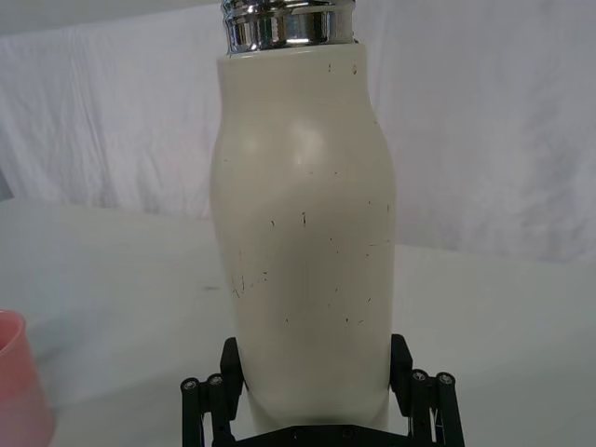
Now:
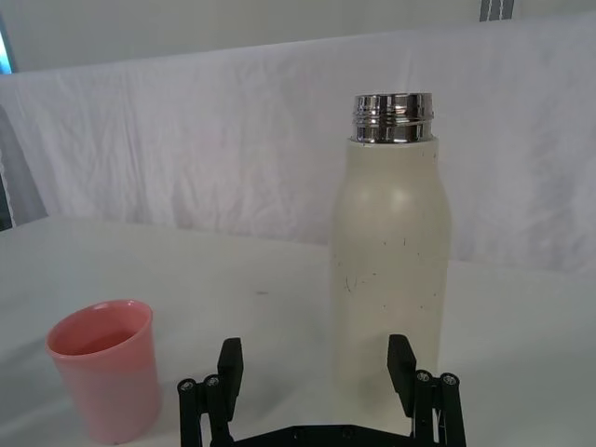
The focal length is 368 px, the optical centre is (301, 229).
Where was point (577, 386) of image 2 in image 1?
[566, 414]
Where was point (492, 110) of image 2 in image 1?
[483, 74]
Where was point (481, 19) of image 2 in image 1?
out of view
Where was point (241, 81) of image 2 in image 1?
[201, 45]
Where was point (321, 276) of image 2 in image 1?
hidden
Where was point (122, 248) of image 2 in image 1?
[75, 234]
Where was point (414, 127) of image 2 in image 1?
moved
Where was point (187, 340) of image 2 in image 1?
[110, 346]
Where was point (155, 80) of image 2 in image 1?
[109, 46]
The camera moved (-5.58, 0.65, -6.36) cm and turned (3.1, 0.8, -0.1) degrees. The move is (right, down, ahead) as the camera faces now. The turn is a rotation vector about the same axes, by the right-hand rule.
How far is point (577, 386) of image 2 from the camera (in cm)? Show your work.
Match in image 1: (566, 414)
Lens distortion: small
With the camera's turn undone = (566, 414) rotated by (-3.1, -0.8, 0.1) degrees = (566, 438)
Disparity in y = 438 - 386 = 52 px
Pixels from centre = 438 - 229 = 209 px
Depth = (focal length * move down - pixels from centre * move ahead) / disparity = (368 * 0.65 - 209 * (-6.36)) / 52 = (239.2 - (-1329.24)) / 52 = 1568.44 / 52 = 30.2 cm
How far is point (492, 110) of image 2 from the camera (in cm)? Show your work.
Match in image 1: (483, 74)
Lens distortion: small
With the camera's turn undone = (483, 74) rotated by (-3.1, -0.8, 0.1) degrees = (473, 98)
Disparity in x = 473 - 492 = -19 px
Pixels from centre = 473 - 301 = 172 px
Depth = (focal length * move right - pixels from centre * move ahead) / disparity = (368 * (-5.58) - 172 * (-6.36)) / (-19) = (-2053.44 - (-1093.92)) / (-19) = -959.52 / (-19) = 50.5 cm
